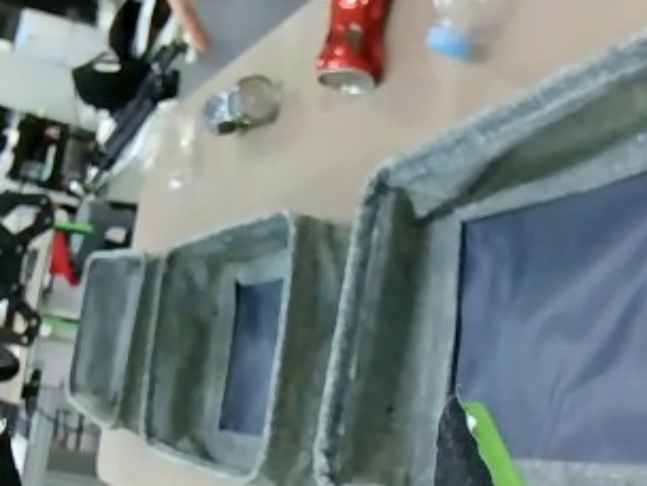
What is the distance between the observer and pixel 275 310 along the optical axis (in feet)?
2.478

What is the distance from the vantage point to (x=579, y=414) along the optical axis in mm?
412

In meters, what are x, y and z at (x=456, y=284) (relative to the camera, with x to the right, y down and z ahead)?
(0.091, 0.028, 0.524)

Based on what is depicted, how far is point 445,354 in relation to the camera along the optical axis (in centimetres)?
51.6

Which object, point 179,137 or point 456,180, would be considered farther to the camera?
point 179,137

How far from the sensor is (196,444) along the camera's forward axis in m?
0.804

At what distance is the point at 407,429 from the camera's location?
522mm

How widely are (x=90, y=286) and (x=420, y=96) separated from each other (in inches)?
27.00

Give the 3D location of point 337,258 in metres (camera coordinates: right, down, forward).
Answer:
(0.011, 0.013, 0.612)

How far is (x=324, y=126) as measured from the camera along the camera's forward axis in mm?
762

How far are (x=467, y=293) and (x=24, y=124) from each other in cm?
506.4

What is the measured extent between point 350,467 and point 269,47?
0.587 meters

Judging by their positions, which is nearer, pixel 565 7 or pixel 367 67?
pixel 565 7

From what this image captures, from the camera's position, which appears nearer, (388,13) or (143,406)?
(388,13)

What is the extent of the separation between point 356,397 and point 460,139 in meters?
0.180

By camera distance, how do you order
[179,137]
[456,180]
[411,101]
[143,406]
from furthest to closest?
1. [179,137]
2. [143,406]
3. [411,101]
4. [456,180]

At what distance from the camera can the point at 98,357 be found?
1.127m

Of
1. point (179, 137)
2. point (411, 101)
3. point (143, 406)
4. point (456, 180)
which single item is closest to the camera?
point (456, 180)

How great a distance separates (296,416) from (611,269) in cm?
26.8

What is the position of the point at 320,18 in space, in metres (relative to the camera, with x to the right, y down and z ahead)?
(0.001, -0.241, 0.818)

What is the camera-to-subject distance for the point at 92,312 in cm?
112.8

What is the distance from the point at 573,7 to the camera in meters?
0.486

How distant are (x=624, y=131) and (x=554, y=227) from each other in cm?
8.1
